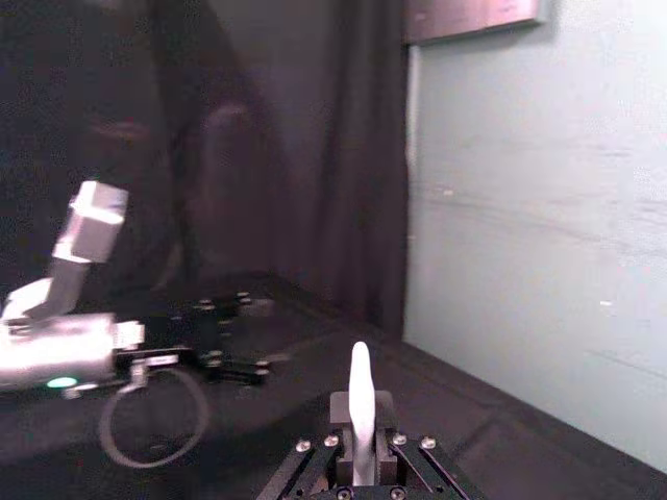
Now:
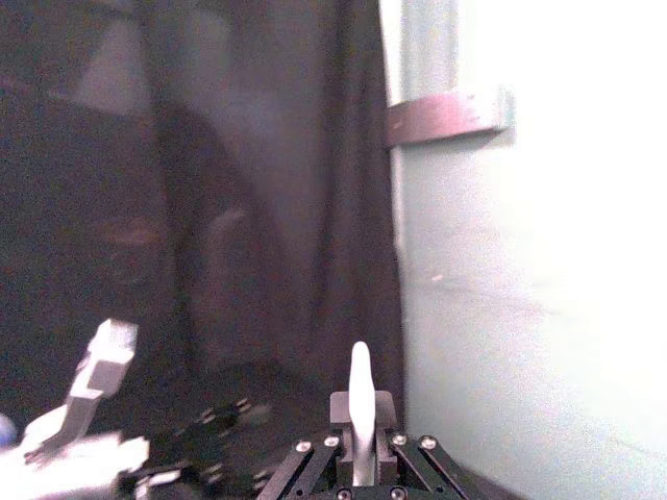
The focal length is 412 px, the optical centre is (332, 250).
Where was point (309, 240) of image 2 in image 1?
[314, 145]
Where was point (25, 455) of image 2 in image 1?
[8, 323]
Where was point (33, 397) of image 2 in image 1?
hidden
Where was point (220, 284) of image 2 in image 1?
[218, 187]
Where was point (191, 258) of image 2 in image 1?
[187, 156]
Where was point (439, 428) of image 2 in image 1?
[436, 342]
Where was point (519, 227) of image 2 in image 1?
[544, 137]
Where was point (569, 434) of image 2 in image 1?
[569, 352]
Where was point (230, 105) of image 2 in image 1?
out of view
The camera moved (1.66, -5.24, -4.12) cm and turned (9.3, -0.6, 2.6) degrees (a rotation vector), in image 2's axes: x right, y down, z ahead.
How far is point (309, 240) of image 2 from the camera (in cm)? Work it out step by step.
In image 1: (314, 145)
Lens distortion: small
Corrected for the turn = (314, 145) rotated by (-9.3, 0.6, -2.6) degrees = (316, 215)
Shift in y = 215 - 240 = -25 px
Pixels from centre = 215 - 250 = -35 px
Depth = (focal length * move down - pixels from centre * move ahead) / shift = (412 * (-5.24) - (-35) * (-4.12)) / (-25) = (-2158.88 - 144.2) / (-25) = -2303.08 / (-25) = 92.1 cm
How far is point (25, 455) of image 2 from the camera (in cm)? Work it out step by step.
In image 1: (8, 323)
Lens distortion: small
Corrected for the turn = (8, 323) rotated by (-9.3, 0.6, -2.6) degrees = (5, 409)
Shift in y = 409 - 455 = -46 px
Pixels from centre = 409 - 250 = 159 px
Depth = (focal length * move down - pixels from centre * move ahead) / shift = (412 * (-5.24) - 159 * (-4.12)) / (-46) = (-2158.88 - (-655.08)) / (-46) = -1503.8 / (-46) = 32.7 cm
